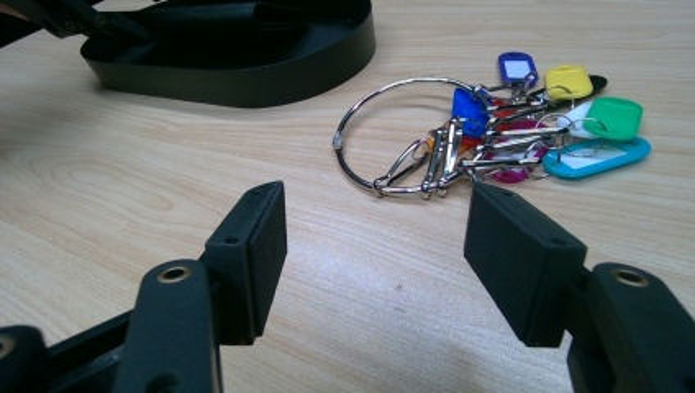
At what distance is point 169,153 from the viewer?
233mm

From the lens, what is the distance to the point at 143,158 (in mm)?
234

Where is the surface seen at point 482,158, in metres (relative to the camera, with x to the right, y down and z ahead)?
(0.064, -0.018, 0.165)

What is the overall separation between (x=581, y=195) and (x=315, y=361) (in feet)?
0.428

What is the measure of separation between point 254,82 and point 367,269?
0.157 metres

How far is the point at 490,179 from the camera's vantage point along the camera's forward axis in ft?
0.546

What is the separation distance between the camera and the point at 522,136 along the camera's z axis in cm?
16.8

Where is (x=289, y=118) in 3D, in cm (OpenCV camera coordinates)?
(-3.8, -5.3, 23.7)

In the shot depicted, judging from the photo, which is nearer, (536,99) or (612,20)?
(536,99)

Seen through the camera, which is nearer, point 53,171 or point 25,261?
point 25,261

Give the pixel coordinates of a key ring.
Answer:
[394, 130]

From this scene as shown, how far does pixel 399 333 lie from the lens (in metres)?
0.126

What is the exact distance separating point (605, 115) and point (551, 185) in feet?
0.154

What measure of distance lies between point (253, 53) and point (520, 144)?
9.83 inches

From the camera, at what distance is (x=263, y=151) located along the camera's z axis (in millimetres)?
216

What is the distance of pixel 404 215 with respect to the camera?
163mm

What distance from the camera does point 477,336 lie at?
12.1cm

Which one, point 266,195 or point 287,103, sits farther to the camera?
point 287,103
